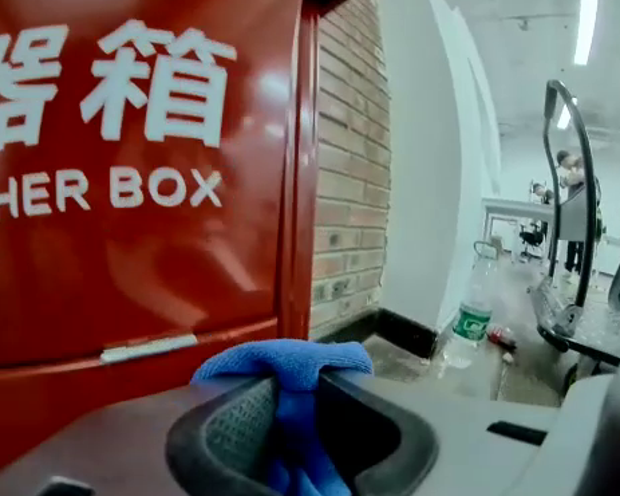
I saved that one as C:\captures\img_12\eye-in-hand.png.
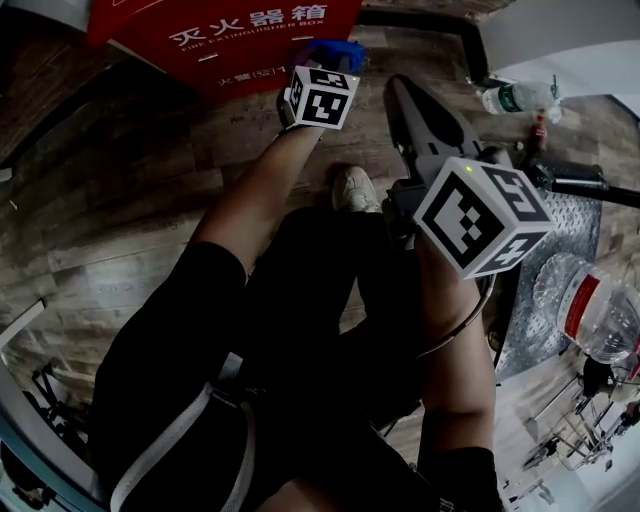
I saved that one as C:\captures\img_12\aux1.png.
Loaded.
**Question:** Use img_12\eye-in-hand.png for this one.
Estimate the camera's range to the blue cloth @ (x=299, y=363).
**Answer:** around 8 cm

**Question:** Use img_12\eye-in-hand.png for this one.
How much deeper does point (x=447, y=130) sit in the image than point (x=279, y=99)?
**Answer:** around 14 cm

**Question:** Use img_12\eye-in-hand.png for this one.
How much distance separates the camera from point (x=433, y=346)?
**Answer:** around 47 cm

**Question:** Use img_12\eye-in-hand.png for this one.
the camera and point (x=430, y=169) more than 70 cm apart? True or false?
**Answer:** false

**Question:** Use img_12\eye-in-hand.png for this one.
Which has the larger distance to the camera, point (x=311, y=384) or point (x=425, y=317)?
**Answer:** point (x=425, y=317)

